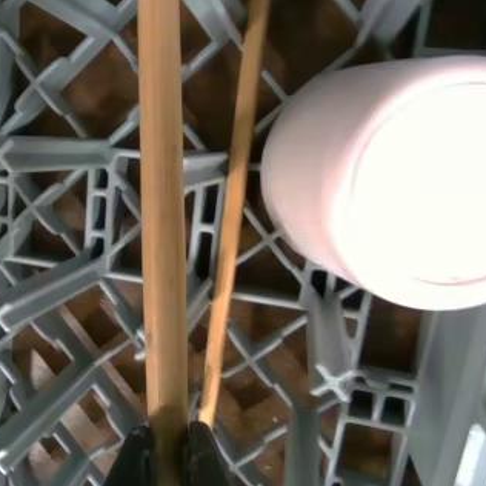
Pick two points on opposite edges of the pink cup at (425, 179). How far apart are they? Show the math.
Physical size ≈ 5.7 cm
Edge pixels: (417, 59), (435, 309)
Apparent size = √((435 − 417)² + (309 − 59)²) = 251 px
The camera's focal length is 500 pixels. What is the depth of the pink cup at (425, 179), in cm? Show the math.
Depth = focal length × physical size / apparent size = 500 × 5.7 / 251 = 11.4 cm
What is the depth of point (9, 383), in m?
0.268
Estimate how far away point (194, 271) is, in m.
0.221
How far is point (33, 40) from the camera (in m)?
0.229
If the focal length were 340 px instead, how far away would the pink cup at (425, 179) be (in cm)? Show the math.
Depth = focal length × physical size / apparent size = 340 × 5.7 / 251 = 7.7 cm
